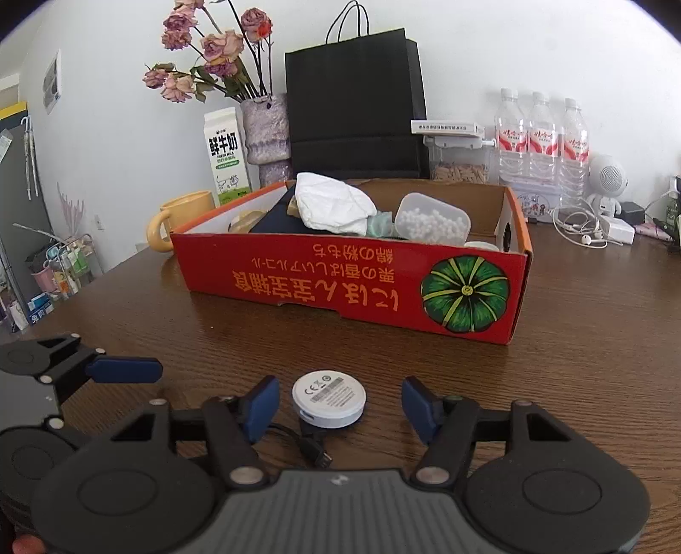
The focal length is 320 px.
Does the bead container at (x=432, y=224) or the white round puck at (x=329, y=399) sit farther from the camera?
bead container
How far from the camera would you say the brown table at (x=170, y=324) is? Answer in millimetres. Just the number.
277
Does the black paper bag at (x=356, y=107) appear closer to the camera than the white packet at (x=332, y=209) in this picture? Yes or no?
no
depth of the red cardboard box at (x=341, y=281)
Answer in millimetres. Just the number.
233
